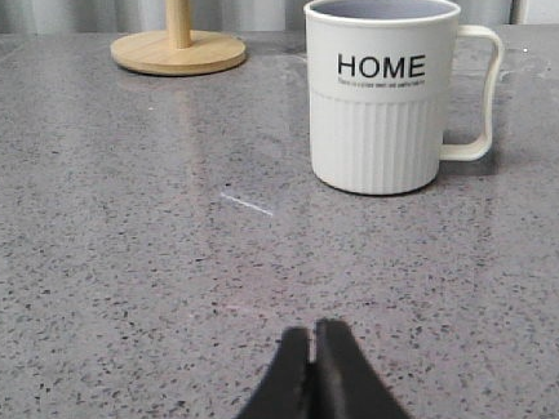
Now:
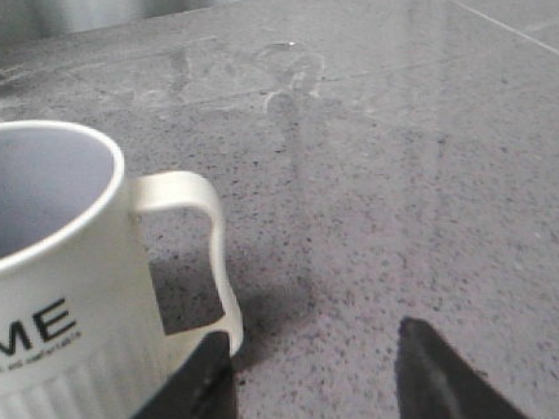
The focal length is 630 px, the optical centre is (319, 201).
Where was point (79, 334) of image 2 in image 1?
[423, 82]
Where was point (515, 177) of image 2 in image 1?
out of view
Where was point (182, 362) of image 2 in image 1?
on the gripper
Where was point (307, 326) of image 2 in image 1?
[527, 167]
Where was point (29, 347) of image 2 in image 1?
[402, 76]
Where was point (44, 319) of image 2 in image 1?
[414, 62]
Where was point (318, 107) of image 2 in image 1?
[543, 82]
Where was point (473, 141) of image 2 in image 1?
out of view
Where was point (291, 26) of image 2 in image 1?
[524, 41]
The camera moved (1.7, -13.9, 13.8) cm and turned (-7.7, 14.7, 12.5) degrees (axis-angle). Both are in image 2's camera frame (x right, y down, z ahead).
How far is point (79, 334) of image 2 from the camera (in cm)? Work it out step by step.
In image 1: (423, 82)
Lens distortion: small
With the camera's turn undone = (423, 82) rotated by (7.7, -14.7, -12.5) degrees = (223, -10)
Shift in y = -10 − 334 = -344 px
Pixels from centre = -10 − 201 = -211 px
Depth = (focal length × move down − pixels from centre × move ahead) ÷ shift = (630 × (-13.9) − (-211) × 13.8) ÷ (-344) = (-8757 − (-2911.8)) ÷ (-344) = -5845.2 ÷ (-344) = 17.0 cm
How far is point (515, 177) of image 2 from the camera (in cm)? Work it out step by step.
In image 1: out of view, so can't triangulate
Depth ≈ 33.5 cm
